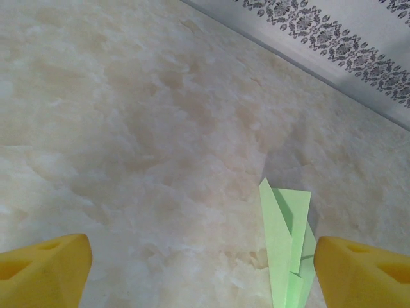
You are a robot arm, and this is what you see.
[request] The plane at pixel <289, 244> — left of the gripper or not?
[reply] no
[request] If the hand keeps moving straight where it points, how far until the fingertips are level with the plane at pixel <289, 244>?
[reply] 14.7 cm from the fingertips.
